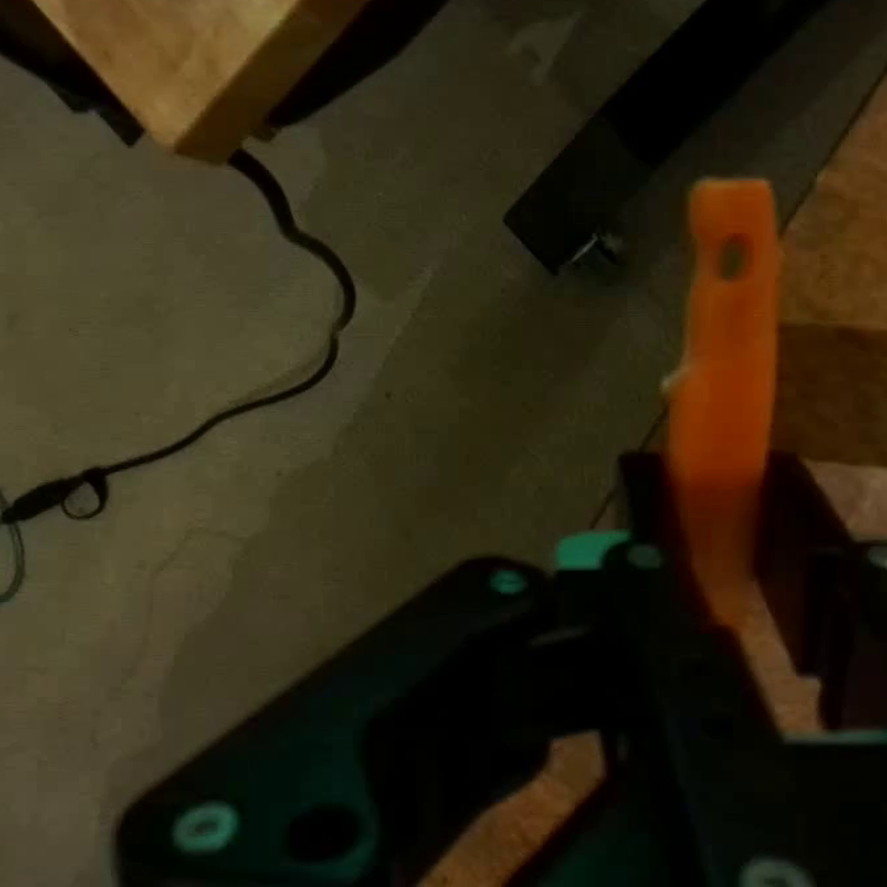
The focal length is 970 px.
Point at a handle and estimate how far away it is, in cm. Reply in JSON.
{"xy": [728, 332], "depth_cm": 14.7}
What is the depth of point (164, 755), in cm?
116.3
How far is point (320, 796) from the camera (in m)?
0.09
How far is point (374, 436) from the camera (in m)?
1.06
